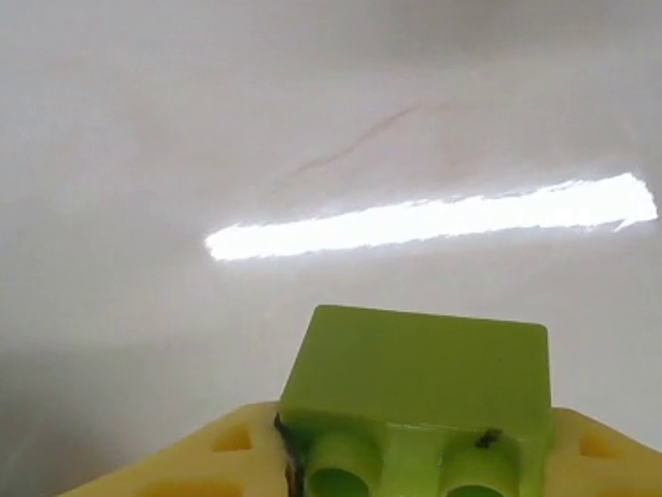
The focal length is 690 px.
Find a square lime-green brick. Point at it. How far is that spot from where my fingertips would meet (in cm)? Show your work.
Where the fingertips would meet: at (416, 446), depth ≈ 9.4 cm
Square lime-green brick: at (416, 415), depth ≈ 8.1 cm
Forward = object depth - fingertip depth = 8.1 - 9.4 = -1.3 cm
Right of the fingertips ≈ 0.0 cm
Down from the fingertips ≈ -0.9 cm
Straight-line distance = sqrt(forward^2 + right^2 + down^2) = sqrt((-1.3)^2 + 0.0^2 + (-0.9)^2) = 1.6 cm
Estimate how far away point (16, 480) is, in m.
0.246
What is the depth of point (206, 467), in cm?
7.4
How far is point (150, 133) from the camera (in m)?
0.172
